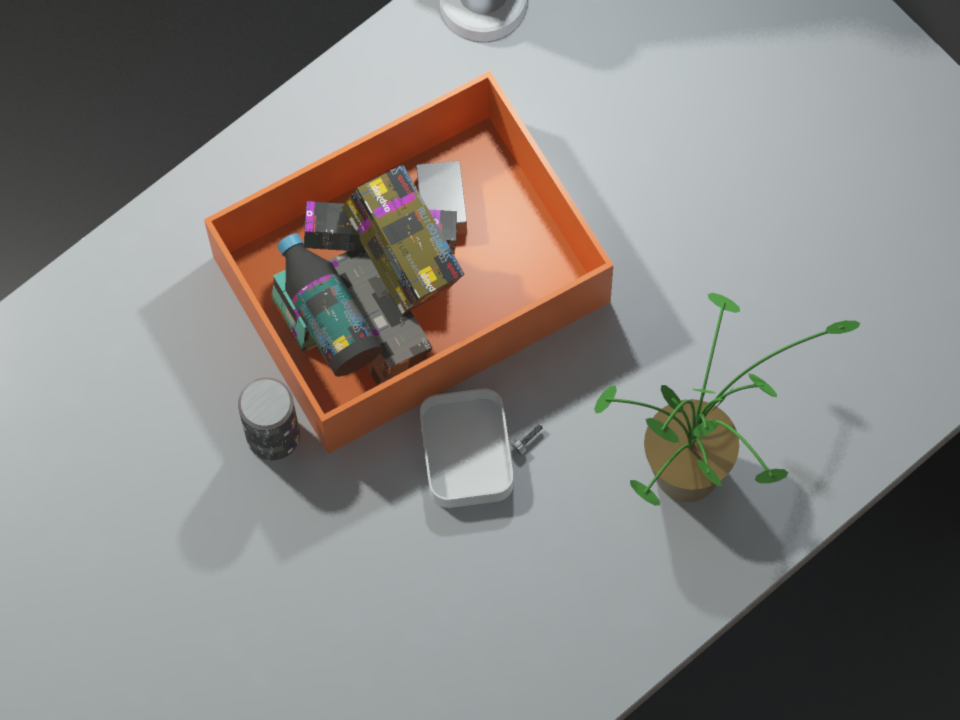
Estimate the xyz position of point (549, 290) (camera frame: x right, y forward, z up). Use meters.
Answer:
(0.086, 3.685, 0.086)

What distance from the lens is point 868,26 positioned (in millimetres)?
3811

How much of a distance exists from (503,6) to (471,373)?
493 mm

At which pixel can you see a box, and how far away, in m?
[443,189], 3.693 m

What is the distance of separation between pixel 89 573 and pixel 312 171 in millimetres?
558

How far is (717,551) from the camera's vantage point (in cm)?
356.7

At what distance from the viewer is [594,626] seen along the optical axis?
353.6 cm

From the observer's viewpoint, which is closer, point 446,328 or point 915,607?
point 446,328

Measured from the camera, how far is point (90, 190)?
474.7 centimetres

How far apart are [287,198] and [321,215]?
0.280 ft

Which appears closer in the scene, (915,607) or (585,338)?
(585,338)

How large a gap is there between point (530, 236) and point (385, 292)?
0.226 meters

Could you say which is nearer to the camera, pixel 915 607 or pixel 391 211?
pixel 391 211

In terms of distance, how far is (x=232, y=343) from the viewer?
3.668m

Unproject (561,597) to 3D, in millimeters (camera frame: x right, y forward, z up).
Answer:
(98, 3549, -284)

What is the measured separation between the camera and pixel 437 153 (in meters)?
3.752

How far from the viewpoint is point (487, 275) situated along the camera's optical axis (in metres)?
3.693

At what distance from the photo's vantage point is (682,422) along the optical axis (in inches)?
138.49

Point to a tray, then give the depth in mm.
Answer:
(466,448), 3614 mm
